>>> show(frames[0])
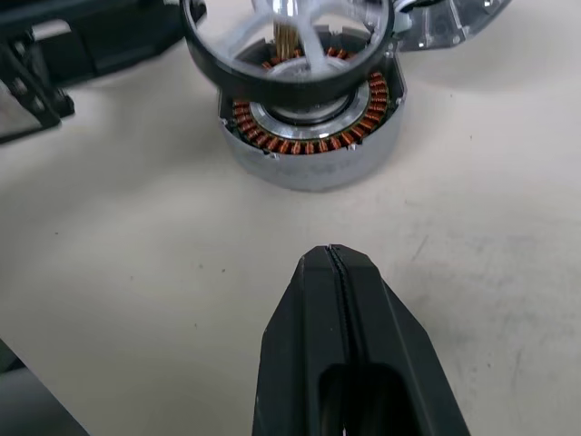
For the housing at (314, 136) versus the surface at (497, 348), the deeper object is the housing at (314, 136).
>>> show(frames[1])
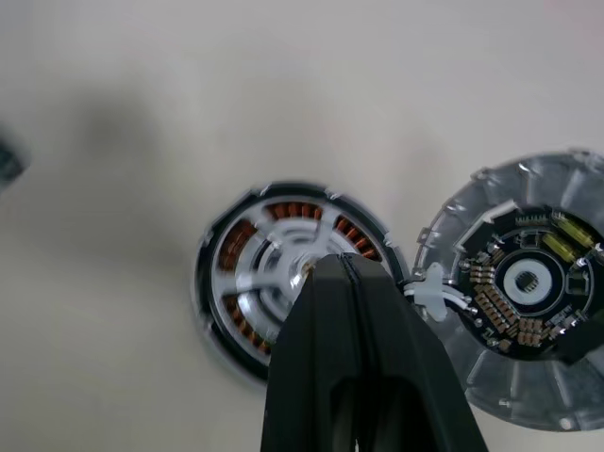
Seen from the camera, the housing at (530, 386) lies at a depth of twelve centimetres.
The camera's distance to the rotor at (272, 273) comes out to fifteen centimetres.
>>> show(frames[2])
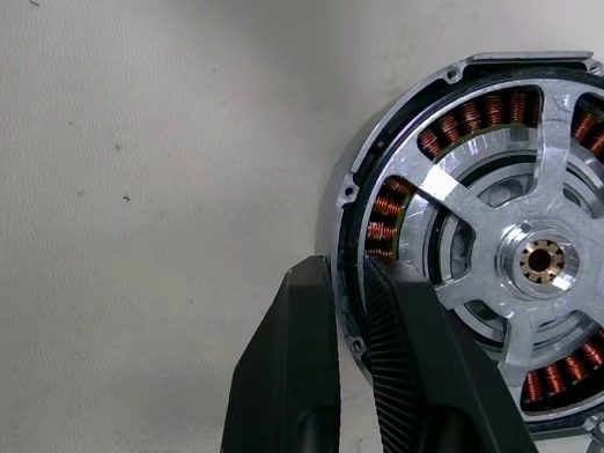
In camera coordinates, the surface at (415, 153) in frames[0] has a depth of seventeen centimetres.
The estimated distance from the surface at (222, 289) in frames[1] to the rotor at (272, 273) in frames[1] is two centimetres.
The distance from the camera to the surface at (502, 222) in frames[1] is fourteen centimetres.
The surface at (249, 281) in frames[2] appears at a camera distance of twelve centimetres.
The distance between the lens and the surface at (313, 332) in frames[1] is six centimetres.
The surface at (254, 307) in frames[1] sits fifteen centimetres from the camera.
